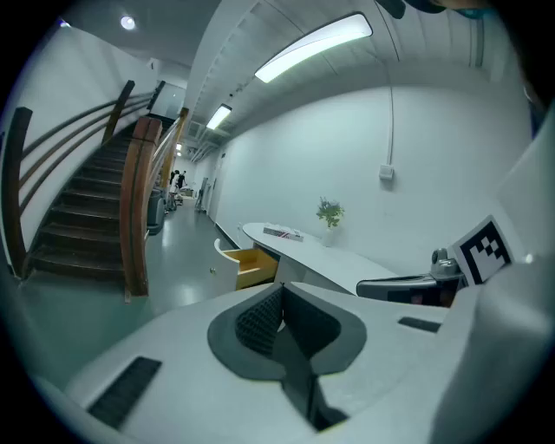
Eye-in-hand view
### Which would the camera see as farther away: the spot at pixel (179, 147) or the spot at pixel (378, 148)?
The spot at pixel (179, 147).

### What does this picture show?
A wide-angle view over a gripper's dark jaws shows an indoor space with a dark staircase on the left, a corridor, and a white table with a plant against a white wall.

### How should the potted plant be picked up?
Grip it gently by its pot rather than its leaves, and keep it upright.

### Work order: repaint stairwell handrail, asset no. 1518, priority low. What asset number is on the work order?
Asset no. 1518

### Guess how far the point located at (243, 265) is from the lens. A rough figure will do.
0.8m.

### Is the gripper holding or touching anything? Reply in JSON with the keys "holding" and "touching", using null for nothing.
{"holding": null, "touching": null}

